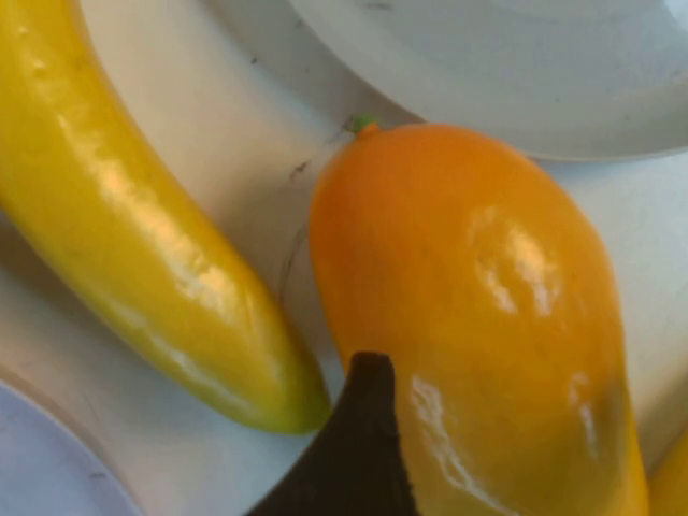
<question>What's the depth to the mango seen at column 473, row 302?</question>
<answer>~121 mm</answer>
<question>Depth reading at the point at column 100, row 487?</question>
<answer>~191 mm</answer>
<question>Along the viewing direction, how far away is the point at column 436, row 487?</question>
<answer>~127 mm</answer>
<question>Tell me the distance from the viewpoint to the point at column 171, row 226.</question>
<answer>~147 mm</answer>
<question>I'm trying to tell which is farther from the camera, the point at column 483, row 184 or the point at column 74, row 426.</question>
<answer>the point at column 74, row 426</answer>
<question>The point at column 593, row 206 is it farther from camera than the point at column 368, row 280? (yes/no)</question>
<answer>yes</answer>
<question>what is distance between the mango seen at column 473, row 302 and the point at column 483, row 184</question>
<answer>~23 mm</answer>
